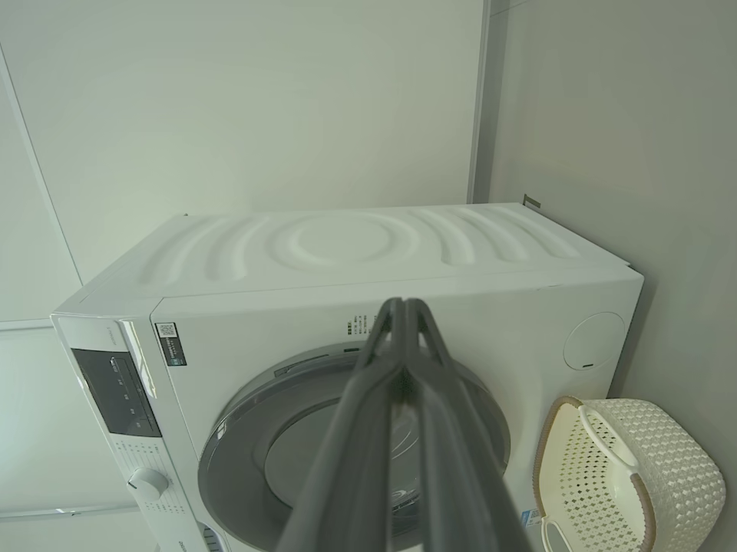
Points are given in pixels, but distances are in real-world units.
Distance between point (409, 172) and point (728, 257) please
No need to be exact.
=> about 751 millimetres
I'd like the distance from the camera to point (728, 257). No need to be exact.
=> about 393 millimetres
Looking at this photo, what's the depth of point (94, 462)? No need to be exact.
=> about 1257 millimetres
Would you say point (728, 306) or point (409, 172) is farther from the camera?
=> point (409, 172)
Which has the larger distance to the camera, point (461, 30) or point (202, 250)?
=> point (461, 30)
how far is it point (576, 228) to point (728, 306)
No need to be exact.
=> about 283 millimetres
